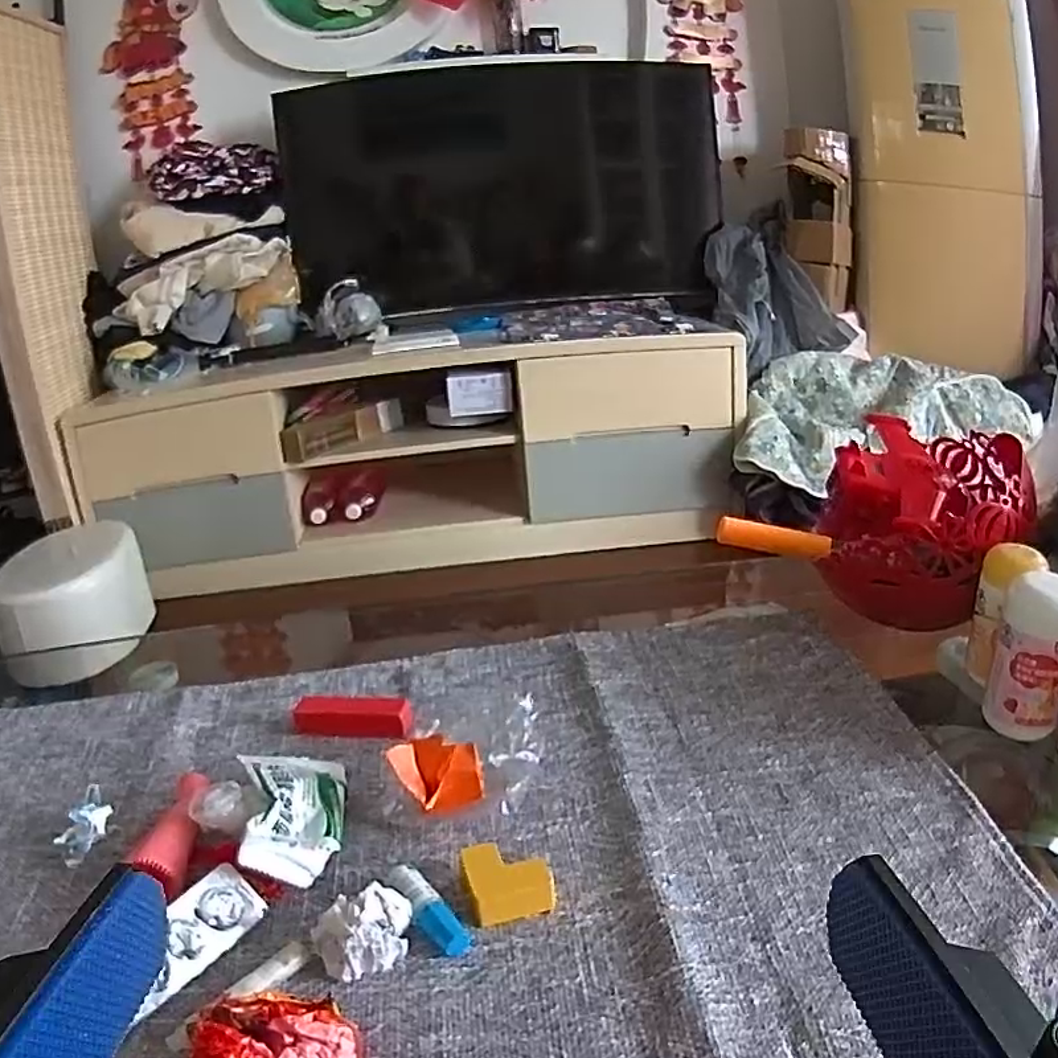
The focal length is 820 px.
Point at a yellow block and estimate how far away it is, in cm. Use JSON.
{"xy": [504, 884], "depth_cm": 38.6}
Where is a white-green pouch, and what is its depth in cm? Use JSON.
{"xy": [292, 815], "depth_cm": 42.7}
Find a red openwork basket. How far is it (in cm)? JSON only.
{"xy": [931, 530], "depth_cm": 53.7}
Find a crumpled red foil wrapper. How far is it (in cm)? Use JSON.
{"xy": [277, 1049], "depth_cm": 29.4}
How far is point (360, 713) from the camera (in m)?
0.54
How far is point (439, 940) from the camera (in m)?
0.37
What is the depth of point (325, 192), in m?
1.71
